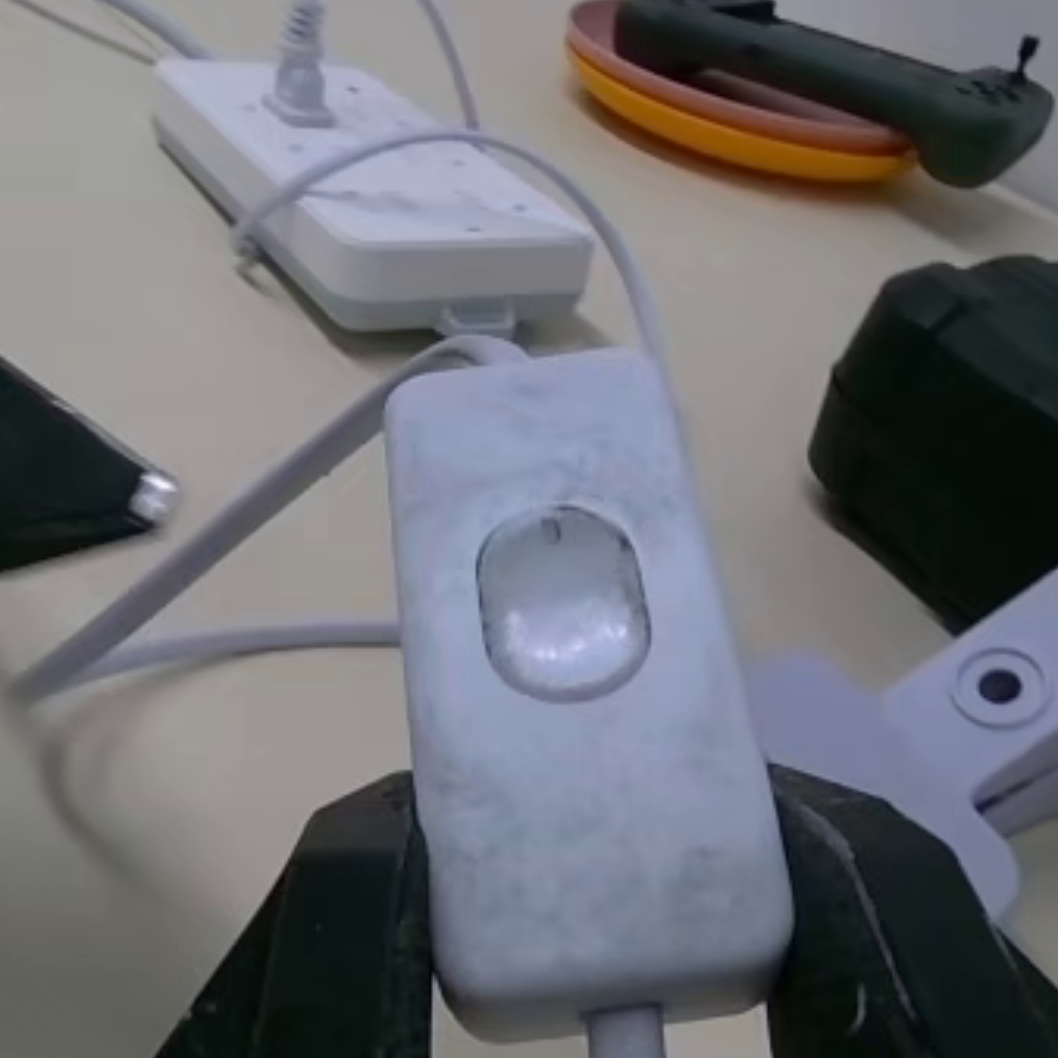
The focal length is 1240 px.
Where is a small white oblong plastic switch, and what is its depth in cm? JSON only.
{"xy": [593, 787], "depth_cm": 8.4}
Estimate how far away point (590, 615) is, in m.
0.09
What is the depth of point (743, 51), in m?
0.59
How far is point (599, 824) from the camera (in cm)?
8.3
